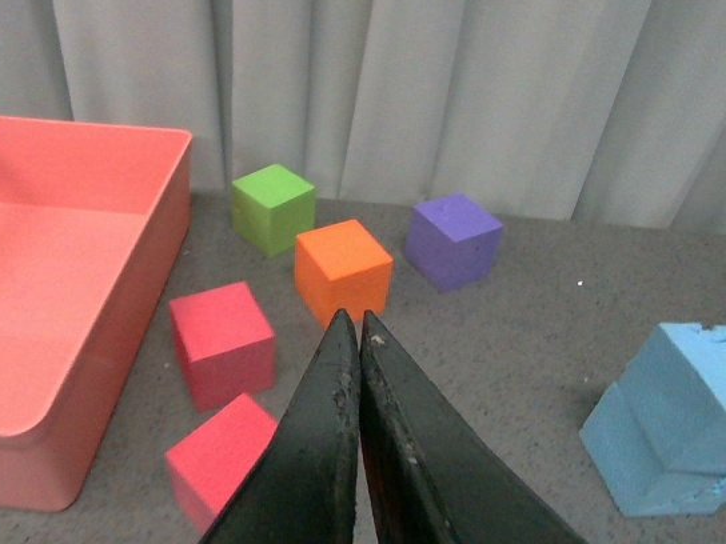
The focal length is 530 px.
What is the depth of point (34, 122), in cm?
52.3
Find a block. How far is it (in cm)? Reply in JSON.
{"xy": [274, 200], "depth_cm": 50.8}
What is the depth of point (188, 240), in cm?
54.9
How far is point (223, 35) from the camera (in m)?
0.545
